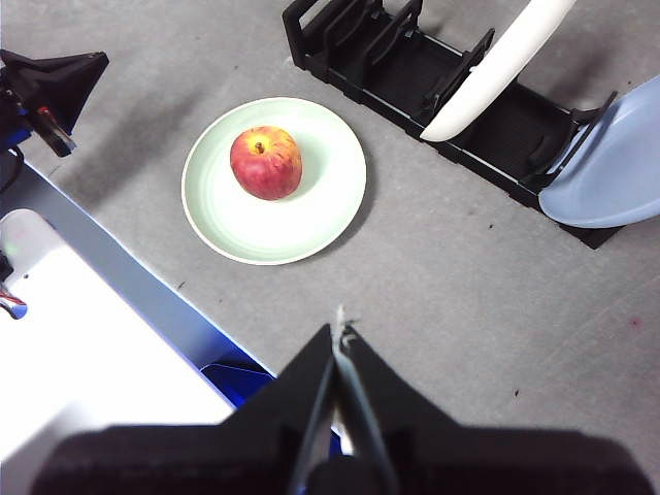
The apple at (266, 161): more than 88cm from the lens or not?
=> No.
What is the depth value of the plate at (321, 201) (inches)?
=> 19.6in.
